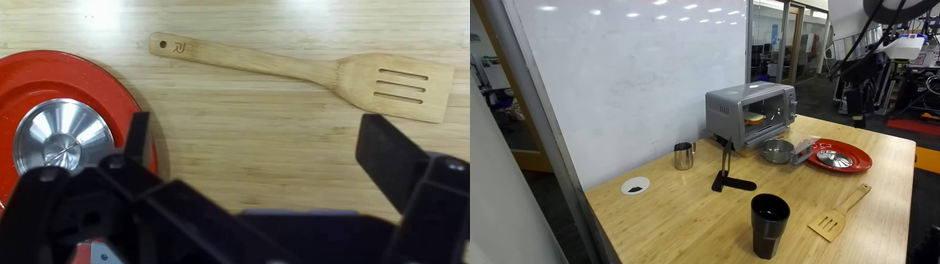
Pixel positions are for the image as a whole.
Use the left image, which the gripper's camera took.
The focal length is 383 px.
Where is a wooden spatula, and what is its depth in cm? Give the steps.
Pixel: (253, 60)
Edge pixels: (148, 42), (449, 95)
Size in pixels = √((449 - 148)² + (95 - 42)²) = 306 px
True size ≈ 30.8 cm
Depth = focal length · true size / size in pixels = 383 · 30.8 / 306 = 38.6 cm
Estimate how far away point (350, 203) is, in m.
0.397
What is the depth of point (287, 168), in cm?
40.6
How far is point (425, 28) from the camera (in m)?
0.382
